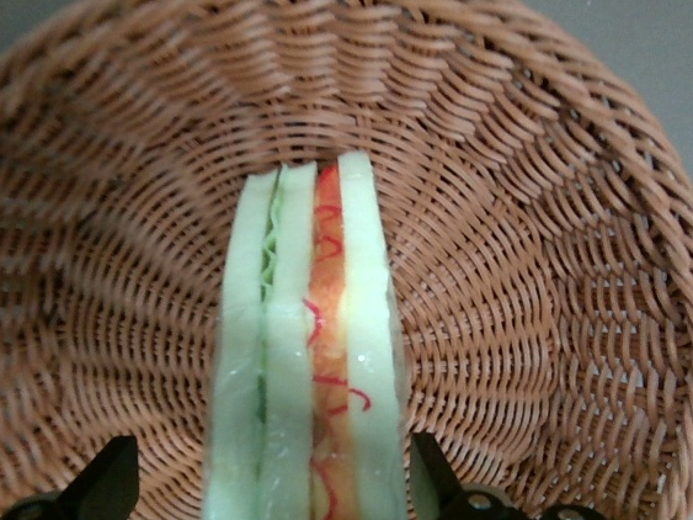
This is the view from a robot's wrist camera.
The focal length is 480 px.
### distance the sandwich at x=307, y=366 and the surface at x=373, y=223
5.2 cm

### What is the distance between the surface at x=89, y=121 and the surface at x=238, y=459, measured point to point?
12.4 cm

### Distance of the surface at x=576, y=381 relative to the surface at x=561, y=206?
7.7 cm

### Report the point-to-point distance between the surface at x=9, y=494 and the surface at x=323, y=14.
21.4 cm

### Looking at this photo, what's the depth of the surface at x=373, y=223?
15.4 cm

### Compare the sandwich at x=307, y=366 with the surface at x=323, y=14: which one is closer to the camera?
the sandwich at x=307, y=366

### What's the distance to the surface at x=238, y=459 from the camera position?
11.9 cm

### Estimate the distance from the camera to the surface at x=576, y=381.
20.5 cm

